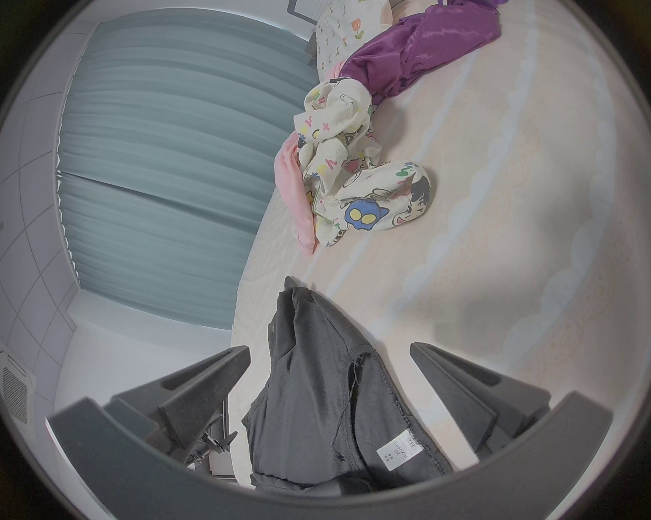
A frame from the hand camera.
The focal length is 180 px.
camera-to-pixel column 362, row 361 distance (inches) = 5
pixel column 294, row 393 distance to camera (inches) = 8
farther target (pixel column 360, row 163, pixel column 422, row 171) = pixel column 360, row 163
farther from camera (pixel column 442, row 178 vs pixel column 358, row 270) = pixel column 358, row 270
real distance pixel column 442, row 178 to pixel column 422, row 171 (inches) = 1
